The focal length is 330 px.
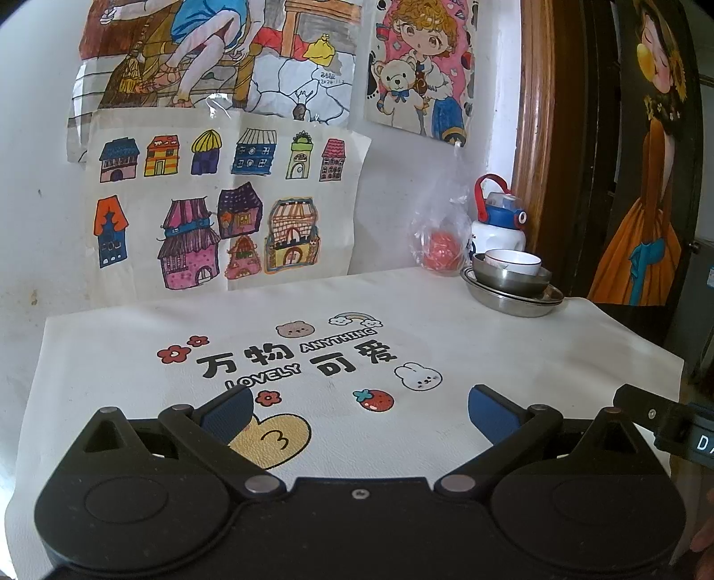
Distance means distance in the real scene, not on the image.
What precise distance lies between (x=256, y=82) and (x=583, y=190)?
75.6cm

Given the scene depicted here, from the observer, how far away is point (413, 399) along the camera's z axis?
0.25 m

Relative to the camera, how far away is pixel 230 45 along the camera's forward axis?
0.932ft

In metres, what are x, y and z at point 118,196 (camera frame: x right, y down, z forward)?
(-0.271, -0.124, 0.286)

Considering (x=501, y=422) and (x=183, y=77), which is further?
(x=183, y=77)

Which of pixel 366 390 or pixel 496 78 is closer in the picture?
pixel 366 390

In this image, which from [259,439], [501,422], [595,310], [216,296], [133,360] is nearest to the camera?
[501,422]

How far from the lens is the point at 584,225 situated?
69.5 cm

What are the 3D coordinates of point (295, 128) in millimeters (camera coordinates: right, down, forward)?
(-85, -234, 385)

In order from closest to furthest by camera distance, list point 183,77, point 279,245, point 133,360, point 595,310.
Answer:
point 133,360 → point 183,77 → point 279,245 → point 595,310

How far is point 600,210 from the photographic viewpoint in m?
0.69

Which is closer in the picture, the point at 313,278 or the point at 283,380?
the point at 283,380

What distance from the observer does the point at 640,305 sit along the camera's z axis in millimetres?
872

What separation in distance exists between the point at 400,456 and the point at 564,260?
0.73 m

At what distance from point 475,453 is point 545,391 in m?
0.12

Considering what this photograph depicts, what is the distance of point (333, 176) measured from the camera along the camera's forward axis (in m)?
0.45

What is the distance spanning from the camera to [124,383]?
0.22 metres

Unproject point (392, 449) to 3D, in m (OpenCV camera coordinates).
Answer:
(0.021, 0.092, 0.202)

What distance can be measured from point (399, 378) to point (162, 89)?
39.8 cm

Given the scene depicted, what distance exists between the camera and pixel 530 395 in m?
0.26

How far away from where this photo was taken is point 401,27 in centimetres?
39.7

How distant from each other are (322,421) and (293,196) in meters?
0.31

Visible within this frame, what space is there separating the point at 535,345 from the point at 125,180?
510 millimetres
